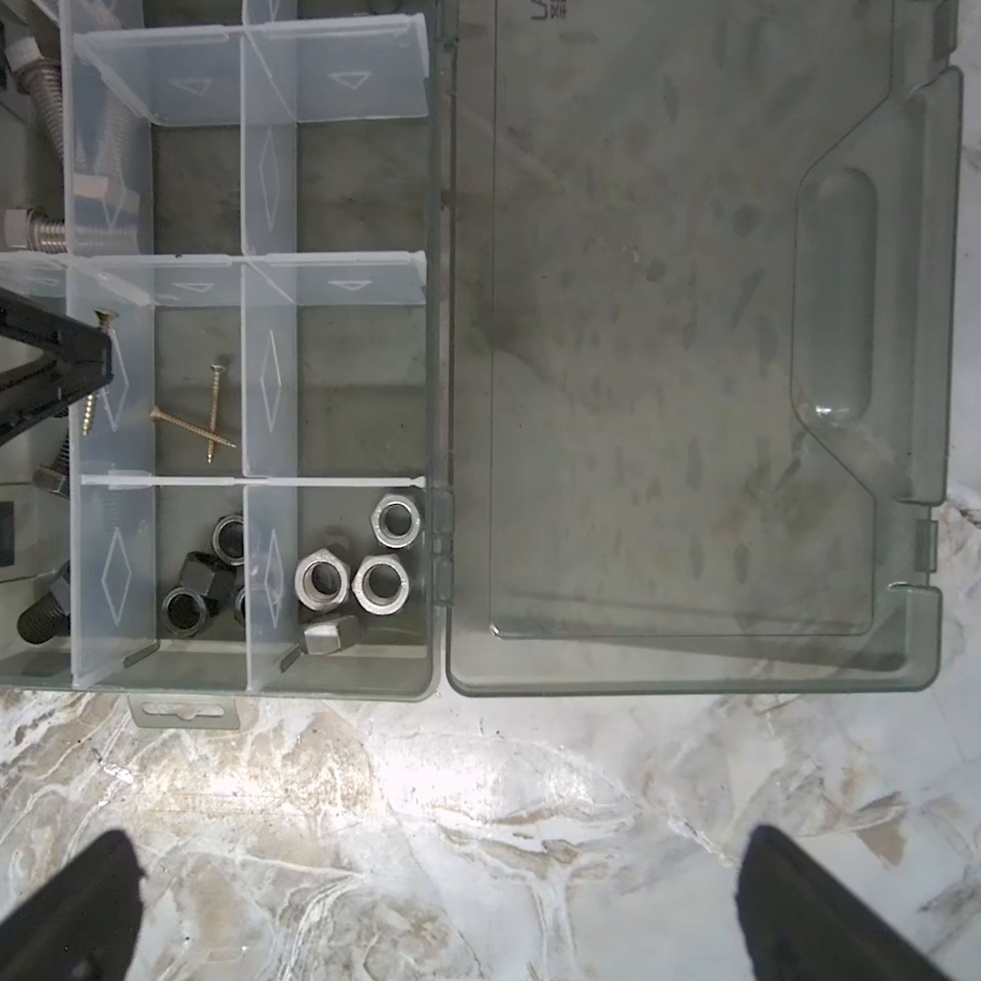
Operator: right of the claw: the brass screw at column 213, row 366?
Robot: nope
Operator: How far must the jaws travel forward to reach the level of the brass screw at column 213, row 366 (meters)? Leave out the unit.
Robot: 0.209
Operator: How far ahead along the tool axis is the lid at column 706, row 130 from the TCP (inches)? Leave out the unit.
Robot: 9.2
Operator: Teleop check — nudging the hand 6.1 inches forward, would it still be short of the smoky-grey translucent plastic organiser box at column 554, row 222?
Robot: yep
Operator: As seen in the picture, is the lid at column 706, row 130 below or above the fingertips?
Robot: above
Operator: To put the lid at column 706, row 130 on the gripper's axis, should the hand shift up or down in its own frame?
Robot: up
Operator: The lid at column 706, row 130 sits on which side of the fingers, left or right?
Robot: right
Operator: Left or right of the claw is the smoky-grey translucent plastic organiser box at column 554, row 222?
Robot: right
